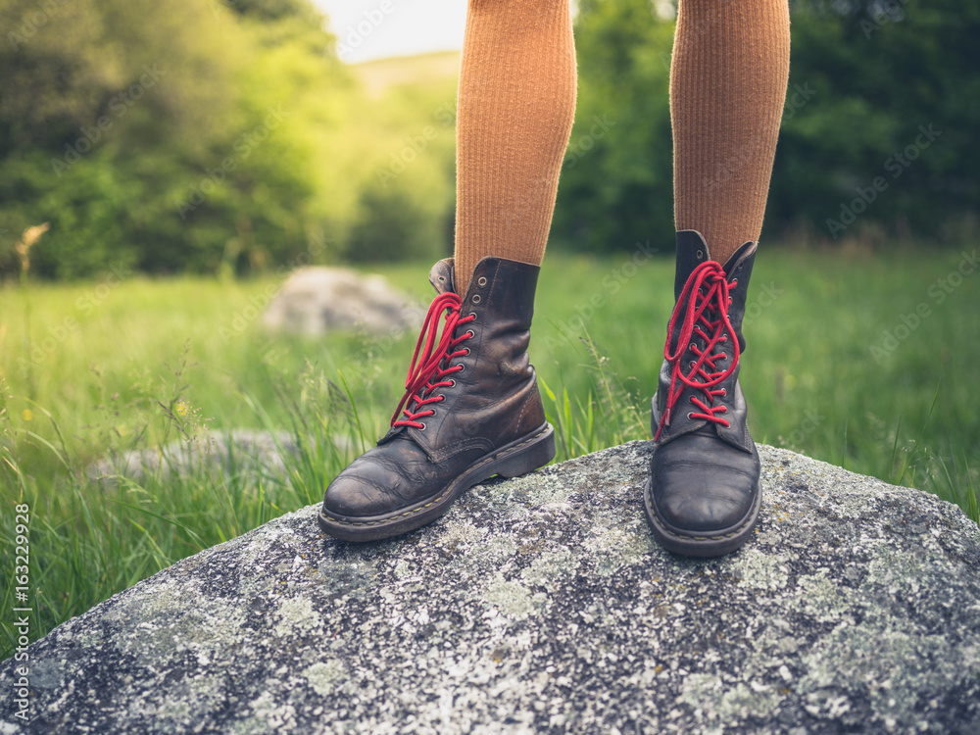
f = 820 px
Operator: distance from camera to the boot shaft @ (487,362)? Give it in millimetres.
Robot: Roughly 830 mm.
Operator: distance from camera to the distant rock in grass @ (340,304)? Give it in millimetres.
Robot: Roughly 3238 mm.
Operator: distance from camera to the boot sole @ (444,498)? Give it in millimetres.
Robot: Roughly 800 mm.
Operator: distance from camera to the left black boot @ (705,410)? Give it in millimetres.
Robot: Roughly 795 mm.
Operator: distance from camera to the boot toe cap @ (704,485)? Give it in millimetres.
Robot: Roughly 736 mm.
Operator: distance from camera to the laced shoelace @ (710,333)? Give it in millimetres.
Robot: Roughly 820 mm.
